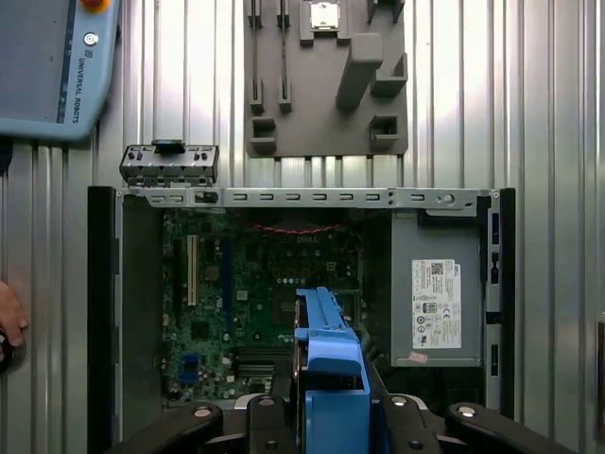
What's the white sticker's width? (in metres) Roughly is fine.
About 0.04 metres.
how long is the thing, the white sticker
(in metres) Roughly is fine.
About 0.08 metres.
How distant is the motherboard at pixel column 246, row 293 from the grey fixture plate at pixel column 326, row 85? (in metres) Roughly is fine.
About 0.28 metres.
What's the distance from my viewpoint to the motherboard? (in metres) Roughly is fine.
About 0.47 metres.
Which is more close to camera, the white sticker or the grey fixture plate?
The white sticker.
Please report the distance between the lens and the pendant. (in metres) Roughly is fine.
About 0.46 metres.
